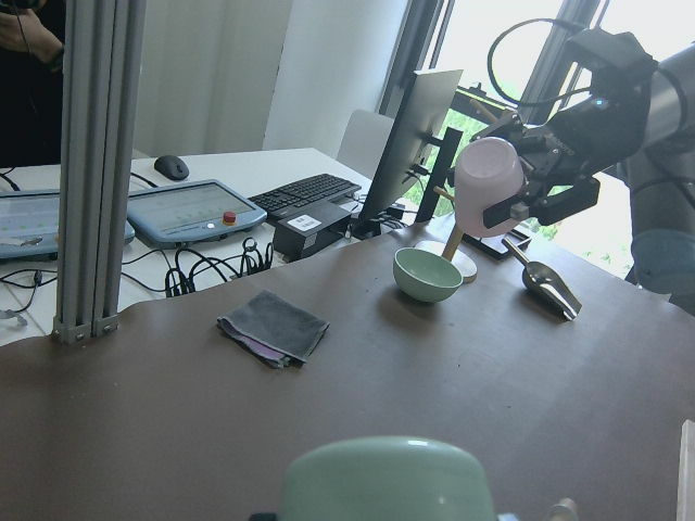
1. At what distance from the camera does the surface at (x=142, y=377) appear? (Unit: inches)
Around 23.2 in.
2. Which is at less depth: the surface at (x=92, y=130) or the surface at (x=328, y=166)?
The surface at (x=92, y=130).
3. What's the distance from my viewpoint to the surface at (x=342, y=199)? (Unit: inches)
Around 58.5 in.
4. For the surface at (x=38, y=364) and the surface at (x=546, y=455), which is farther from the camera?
The surface at (x=546, y=455).
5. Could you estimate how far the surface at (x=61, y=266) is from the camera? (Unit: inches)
Around 22.1 in.
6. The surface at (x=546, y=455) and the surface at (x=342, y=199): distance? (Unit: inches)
Around 38.2 in.
